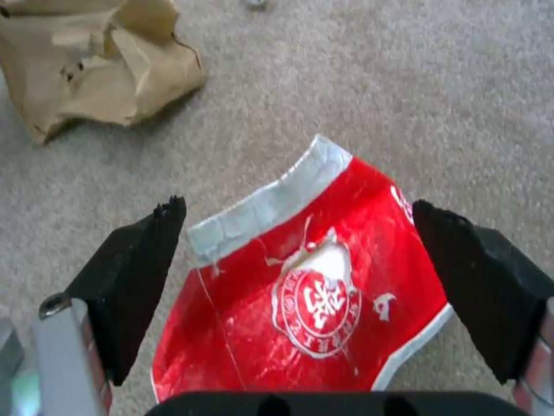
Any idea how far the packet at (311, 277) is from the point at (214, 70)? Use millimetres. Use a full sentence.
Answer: A string stretched from the packet at (311, 277) to the point at (214, 70) would measure 188 millimetres.
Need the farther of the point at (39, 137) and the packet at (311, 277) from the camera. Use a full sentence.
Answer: Between the point at (39, 137) and the packet at (311, 277), the one lying at greater depth is the point at (39, 137).
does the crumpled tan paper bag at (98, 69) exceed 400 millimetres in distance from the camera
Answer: Nope
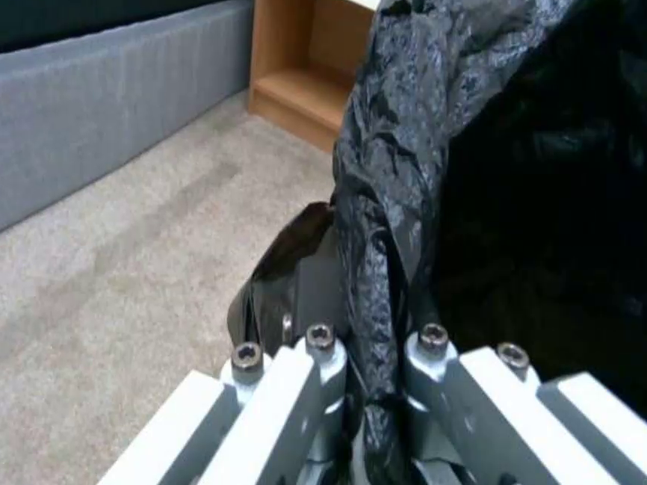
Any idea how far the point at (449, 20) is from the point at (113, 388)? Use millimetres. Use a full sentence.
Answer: A string stretched from the point at (449, 20) to the point at (113, 388) would measure 481 millimetres.
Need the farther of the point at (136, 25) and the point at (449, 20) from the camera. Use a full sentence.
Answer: Between the point at (136, 25) and the point at (449, 20), the one lying at greater depth is the point at (136, 25).
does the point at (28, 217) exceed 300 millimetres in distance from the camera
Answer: Yep
